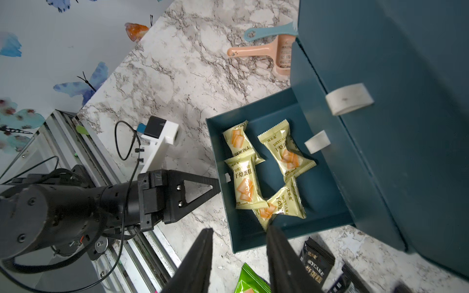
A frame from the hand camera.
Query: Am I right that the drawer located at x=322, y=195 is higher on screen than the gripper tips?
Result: Yes.
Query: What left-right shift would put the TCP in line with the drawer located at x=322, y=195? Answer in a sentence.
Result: The side offset from the fingertips to the drawer located at x=322, y=195 works out to 132 millimetres right.
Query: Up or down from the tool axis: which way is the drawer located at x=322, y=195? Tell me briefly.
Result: The gripper should go down.
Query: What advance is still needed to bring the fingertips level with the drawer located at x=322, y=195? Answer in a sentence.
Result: The approach-axis offset between the TCP and the drawer located at x=322, y=195 is 133 millimetres.
